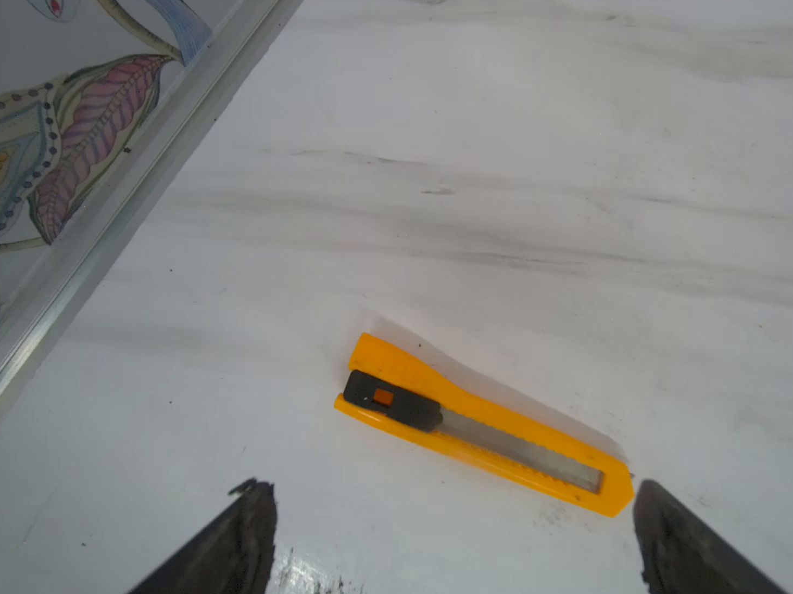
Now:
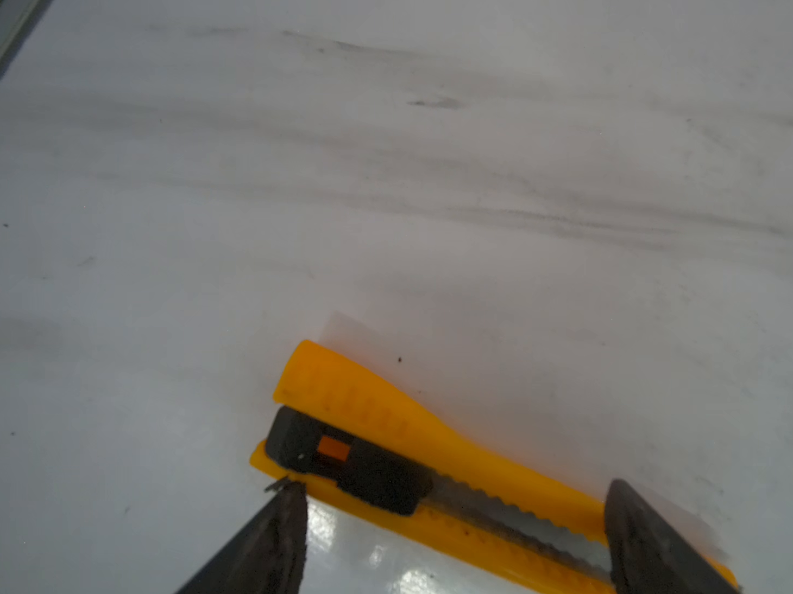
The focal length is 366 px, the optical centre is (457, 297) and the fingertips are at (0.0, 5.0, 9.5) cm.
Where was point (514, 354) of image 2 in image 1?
[489, 339]
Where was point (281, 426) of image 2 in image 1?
[353, 382]
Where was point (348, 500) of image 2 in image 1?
[391, 425]
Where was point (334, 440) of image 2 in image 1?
[383, 391]
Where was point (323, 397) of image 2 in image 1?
[379, 365]
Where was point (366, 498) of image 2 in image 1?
[403, 424]
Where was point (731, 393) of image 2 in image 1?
[622, 358]
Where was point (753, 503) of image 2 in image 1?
[640, 426]
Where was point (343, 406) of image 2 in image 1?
[390, 370]
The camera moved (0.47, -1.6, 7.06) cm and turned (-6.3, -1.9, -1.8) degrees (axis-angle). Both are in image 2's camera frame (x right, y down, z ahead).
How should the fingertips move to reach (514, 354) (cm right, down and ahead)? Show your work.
In image 1: (489, 339)
Lens distortion: small
Without the rotation = (489, 339) rotated by (6.3, 1.9, 1.8) degrees = (500, 300)
Shift in y = 300 - 354 = -54 px
Pixels from centre = 300 - 297 = 3 px
Depth = (focal length × move down - pixels from centre × move ahead) / shift = (366 × (-1.6) - 3 × 7.06) / (-54) = (-585.6 - 21.18) / (-54) = -606.78 / (-54) = 11.2 cm
Right of the camera ≈ 1.7 cm
Down from the camera ≈ 1.6 cm
From the fingertips = (right, down, depth) - fingertips = (1.7, 1.6, 11.2) - (0.0, 5.0, 9.5) = (1.7, -3.4, 1.7) cm
Between the fingers? no
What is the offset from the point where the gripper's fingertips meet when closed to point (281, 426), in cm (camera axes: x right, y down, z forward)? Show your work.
In image 1: (353, 382)
Lens distortion: small
Without the rotation = (353, 382) rotated by (6.3, 1.9, 1.8) degrees = (366, 337)
Shift in y = 337 - 426 = -89 px
Pixels from centre = 337 - 297 = 40 px
Depth = (focal length × move down - pixels from centre × move ahead) / shift = (366 × (-1.6) - 40 × 7.06) / (-89) = (-585.6 - 282.4) / (-89) = -868 / (-89) = 9.8 cm
Right of the camera ≈ -4.7 cm
Down from the camera ≈ 3.2 cm
From the fingertips = (right, down, depth) - fingertips = (-4.7, 3.2, 9.8) - (0.0, 5.0, 9.5) = (-4.7, -1.8, 0.3) cm
Between the fingers? maybe
